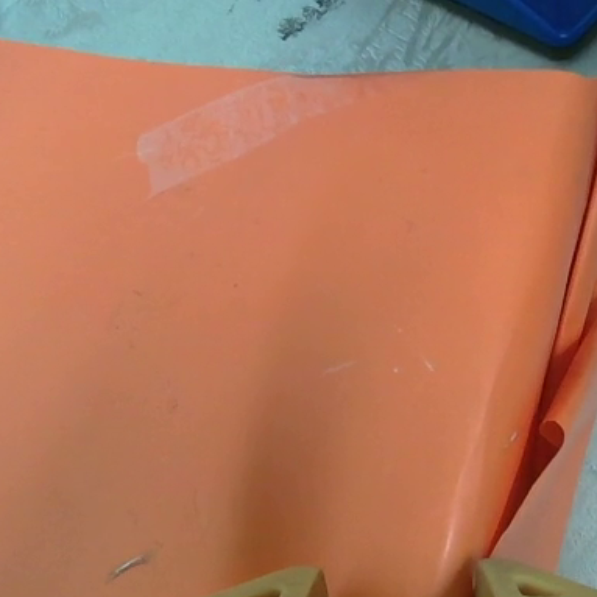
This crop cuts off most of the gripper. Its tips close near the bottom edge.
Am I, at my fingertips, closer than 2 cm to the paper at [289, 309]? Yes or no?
No
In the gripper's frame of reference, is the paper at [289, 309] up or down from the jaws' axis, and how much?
Up 3.5 cm
